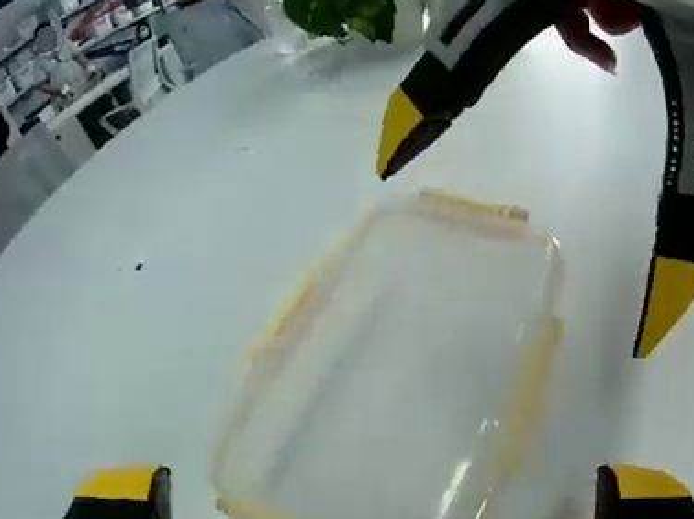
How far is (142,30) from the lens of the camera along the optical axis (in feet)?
11.453

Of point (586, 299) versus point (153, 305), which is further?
point (153, 305)

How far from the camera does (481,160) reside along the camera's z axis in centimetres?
33.8

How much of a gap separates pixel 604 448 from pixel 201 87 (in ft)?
3.277

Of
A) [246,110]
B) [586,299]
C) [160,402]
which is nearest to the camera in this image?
[586,299]

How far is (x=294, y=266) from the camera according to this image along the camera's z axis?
0.987ft

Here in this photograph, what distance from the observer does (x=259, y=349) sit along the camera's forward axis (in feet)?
0.836

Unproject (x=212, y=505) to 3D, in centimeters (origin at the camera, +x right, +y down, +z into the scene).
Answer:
(-8.5, 13.9, 18.5)

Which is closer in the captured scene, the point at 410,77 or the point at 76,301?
the point at 410,77

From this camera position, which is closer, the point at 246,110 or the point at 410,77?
the point at 410,77

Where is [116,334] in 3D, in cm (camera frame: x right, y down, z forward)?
(-21.5, 6.3, 30.9)

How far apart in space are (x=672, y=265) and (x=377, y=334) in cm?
17.3

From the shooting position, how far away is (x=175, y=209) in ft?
1.402

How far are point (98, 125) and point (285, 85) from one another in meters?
2.421

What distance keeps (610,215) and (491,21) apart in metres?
0.204

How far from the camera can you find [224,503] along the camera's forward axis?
184 millimetres

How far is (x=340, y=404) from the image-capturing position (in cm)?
21.2

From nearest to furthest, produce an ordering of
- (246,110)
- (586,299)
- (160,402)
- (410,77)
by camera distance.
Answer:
(410,77)
(586,299)
(160,402)
(246,110)

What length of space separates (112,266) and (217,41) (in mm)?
1474

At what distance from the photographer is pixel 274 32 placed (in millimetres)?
784

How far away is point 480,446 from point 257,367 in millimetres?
147

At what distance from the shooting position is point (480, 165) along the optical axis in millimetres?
333

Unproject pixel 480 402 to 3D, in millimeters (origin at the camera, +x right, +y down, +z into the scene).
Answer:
(70, 77, 190)
